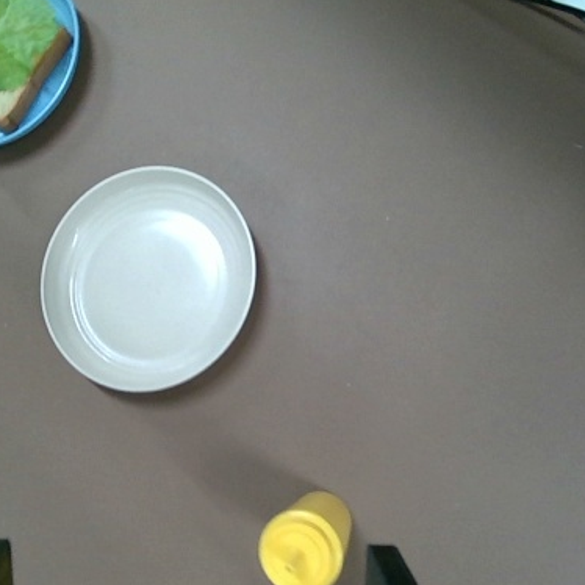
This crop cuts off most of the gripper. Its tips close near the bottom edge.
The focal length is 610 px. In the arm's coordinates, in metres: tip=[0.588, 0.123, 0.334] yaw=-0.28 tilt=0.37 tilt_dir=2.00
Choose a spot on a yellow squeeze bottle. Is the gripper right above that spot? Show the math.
Yellow squeeze bottle: at (304, 541)
Going straight down, the gripper lands at: (321, 476)
Gap right in the picture: about 0.005 m, ignoring height (the point only appears left of the landing spot because of the viewpoint)
Gap up in the picture: about -0.026 m
Picture right, in the arm's axes = (cos(yaw), sin(yaw)) = (cos(-0.28), sin(-0.28)) = (0.961, -0.276)
Picture up, in the arm's axes = (-sin(yaw), cos(yaw)) = (0.276, 0.961)
Move = gap right * picture right + gap up * picture up = 0.005 * (0.961, -0.276) + (-0.026) * (0.276, 0.961) = (-0.002, -0.026) m
Goal = tip + move = (0.588, 0.123) + (-0.002, -0.026) = (0.586, 0.097) m
Distance to move = sqrt((-0.002)^2 + (-0.026)^2) = 0.026 m
Lined up (within 0.02 m)? 0.026 >= 0.02, so no
